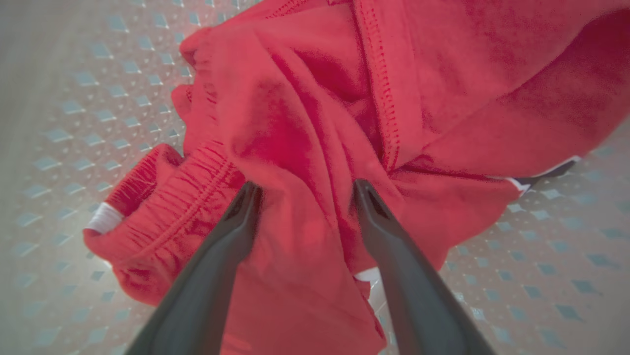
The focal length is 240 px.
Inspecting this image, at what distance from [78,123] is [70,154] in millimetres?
17

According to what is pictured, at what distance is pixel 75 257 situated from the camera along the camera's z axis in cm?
12.2

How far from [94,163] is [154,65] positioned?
0.065 meters

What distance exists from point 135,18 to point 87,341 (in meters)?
0.157

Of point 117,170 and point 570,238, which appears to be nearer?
point 570,238

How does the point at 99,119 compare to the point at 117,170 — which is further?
the point at 117,170

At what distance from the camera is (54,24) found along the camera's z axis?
3.30 inches

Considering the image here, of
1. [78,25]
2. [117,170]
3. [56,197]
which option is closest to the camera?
[78,25]

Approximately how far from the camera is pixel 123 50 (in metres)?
0.114

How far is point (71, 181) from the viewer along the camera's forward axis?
11.9cm

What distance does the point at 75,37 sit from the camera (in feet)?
0.304

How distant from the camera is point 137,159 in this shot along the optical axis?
155 millimetres

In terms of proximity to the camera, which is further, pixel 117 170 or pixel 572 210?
pixel 117 170

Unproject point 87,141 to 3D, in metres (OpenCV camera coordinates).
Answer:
(-0.119, -0.015, 0.121)

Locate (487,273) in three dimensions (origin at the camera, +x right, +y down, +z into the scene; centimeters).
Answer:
(8.6, 5.2, 11.7)

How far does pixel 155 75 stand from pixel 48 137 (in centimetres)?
6.1

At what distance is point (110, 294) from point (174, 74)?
0.439 feet

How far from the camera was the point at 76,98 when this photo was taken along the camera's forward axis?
0.347ft

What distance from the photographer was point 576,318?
8.0cm

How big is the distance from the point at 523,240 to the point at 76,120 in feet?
0.726

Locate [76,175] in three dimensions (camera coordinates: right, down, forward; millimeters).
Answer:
(-127, 3, 121)

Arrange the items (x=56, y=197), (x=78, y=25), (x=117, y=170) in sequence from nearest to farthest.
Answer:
(x=78, y=25)
(x=56, y=197)
(x=117, y=170)

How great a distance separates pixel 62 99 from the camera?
10.0cm
